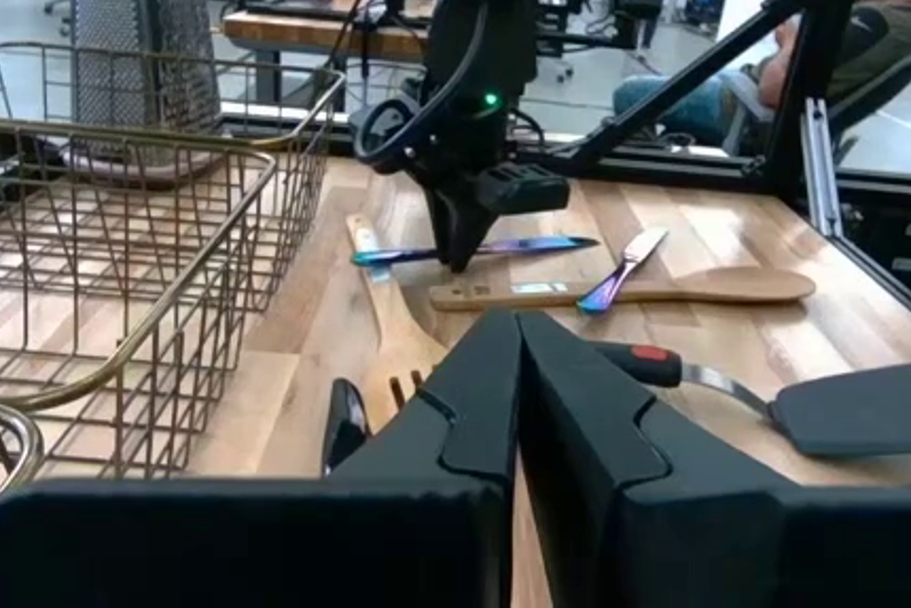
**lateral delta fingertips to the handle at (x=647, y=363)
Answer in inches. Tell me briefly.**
Probably 3.8 in right.

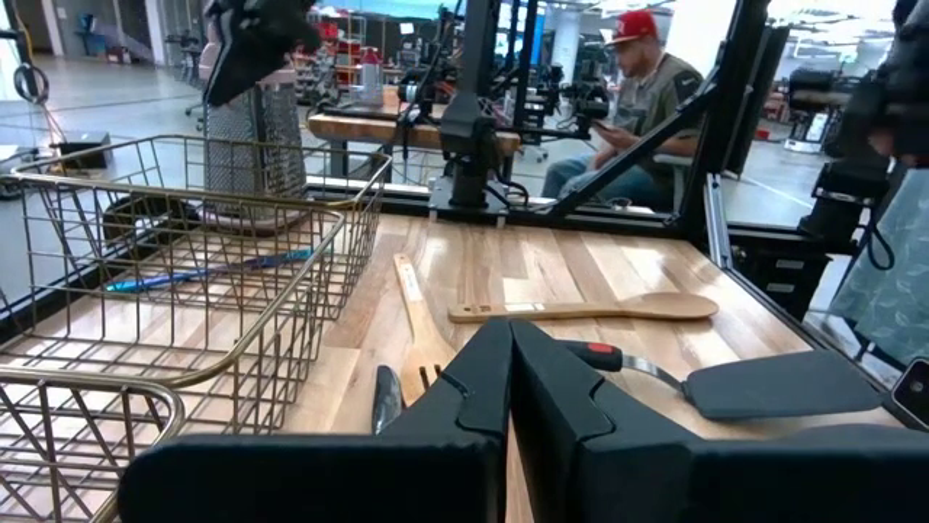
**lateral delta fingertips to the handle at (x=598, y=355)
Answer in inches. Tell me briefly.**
Probably 3.8 in right.

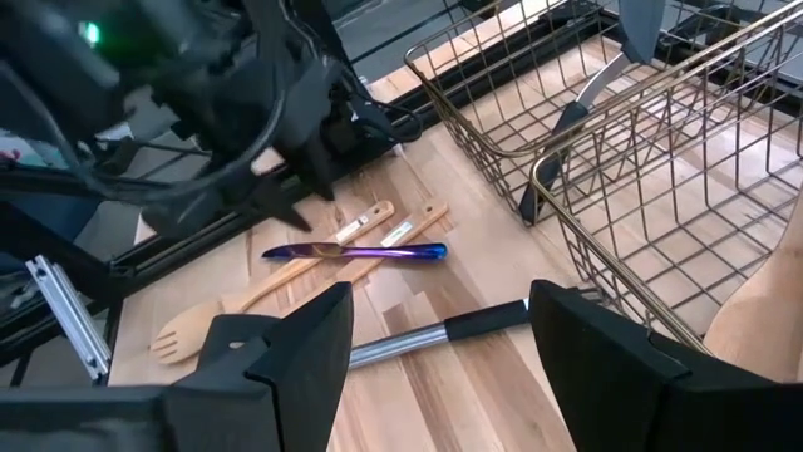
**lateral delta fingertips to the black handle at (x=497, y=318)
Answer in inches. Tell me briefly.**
Probably 2.3 in right.

